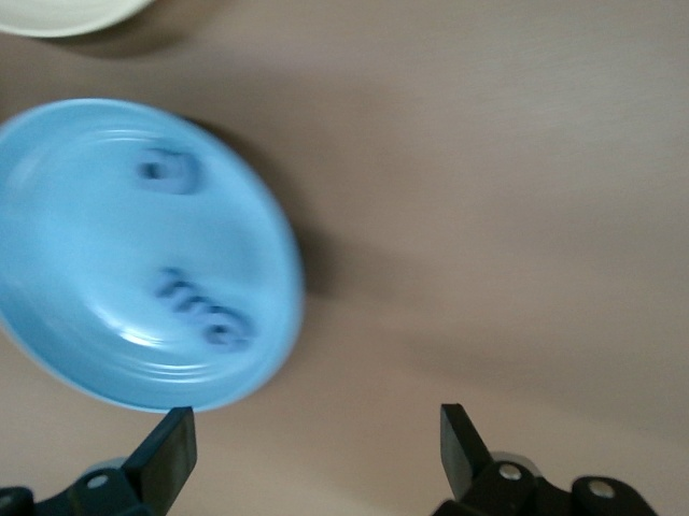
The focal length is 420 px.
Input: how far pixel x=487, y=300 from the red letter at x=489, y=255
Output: I don't see a red letter.
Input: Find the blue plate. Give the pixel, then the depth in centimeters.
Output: x=76, y=247, 25.7 cm
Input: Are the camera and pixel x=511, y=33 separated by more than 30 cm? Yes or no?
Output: no
